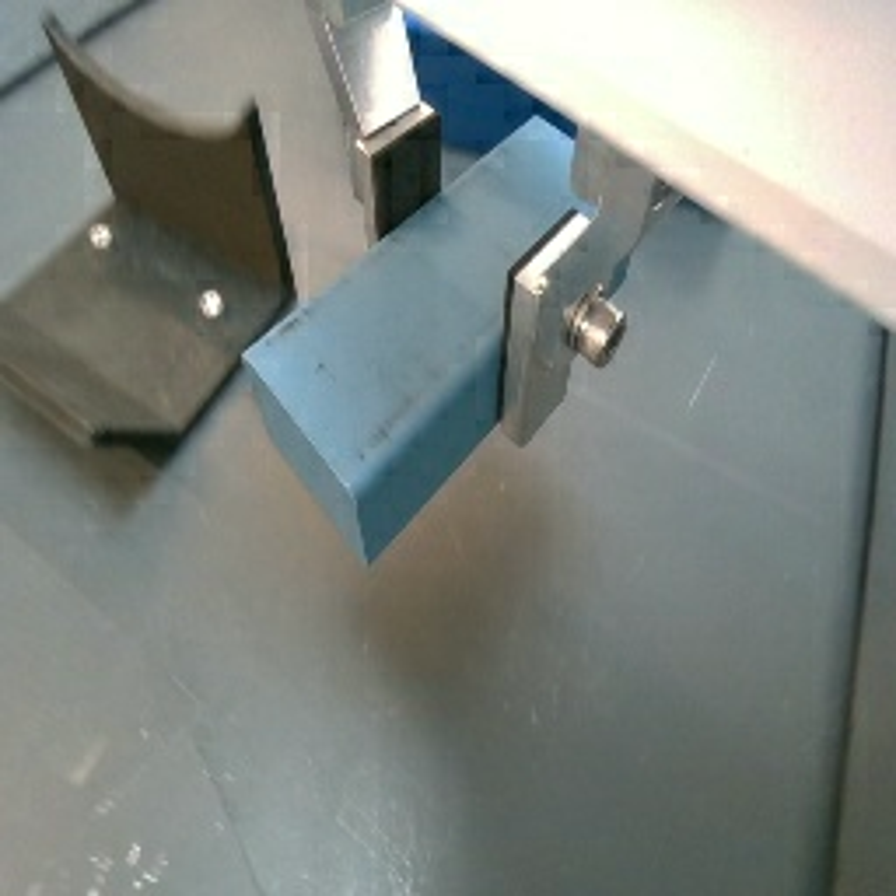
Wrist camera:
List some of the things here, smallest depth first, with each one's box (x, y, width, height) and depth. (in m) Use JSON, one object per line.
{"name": "black metal bracket", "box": [0, 18, 294, 426], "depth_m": 0.252}
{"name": "dark blue plastic object", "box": [406, 14, 168, 140], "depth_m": 0.300}

